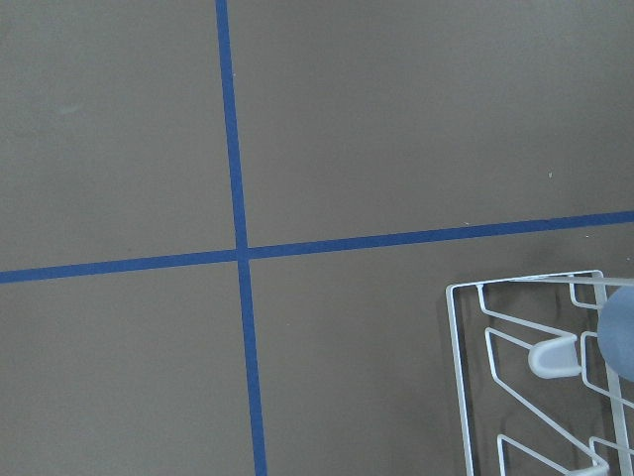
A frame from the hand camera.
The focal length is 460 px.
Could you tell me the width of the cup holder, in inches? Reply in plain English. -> My estimate is 1.0 in.
